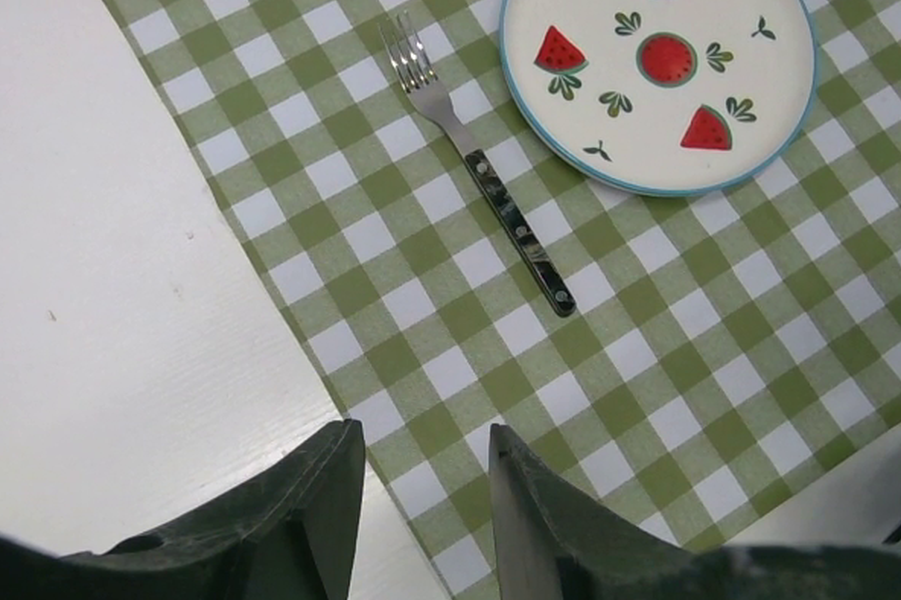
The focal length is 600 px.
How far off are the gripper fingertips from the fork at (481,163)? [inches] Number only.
10.2
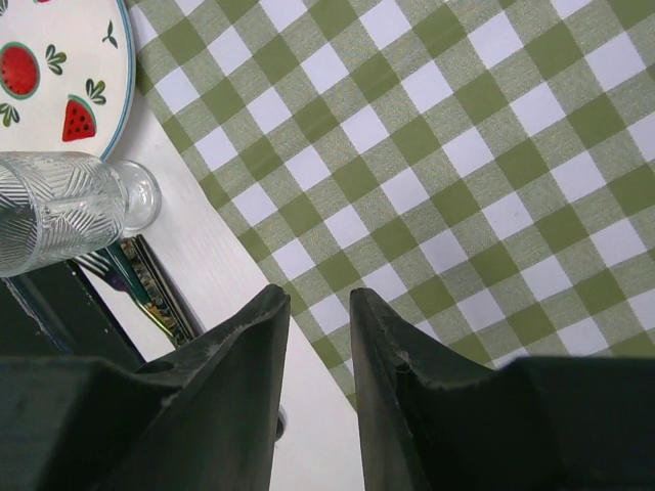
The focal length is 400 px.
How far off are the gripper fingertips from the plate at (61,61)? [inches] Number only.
11.5
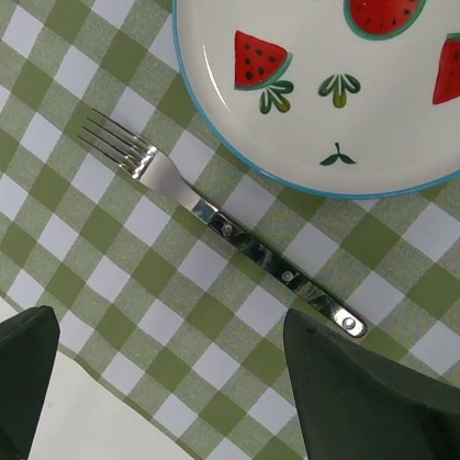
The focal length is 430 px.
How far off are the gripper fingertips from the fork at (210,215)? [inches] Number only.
5.0
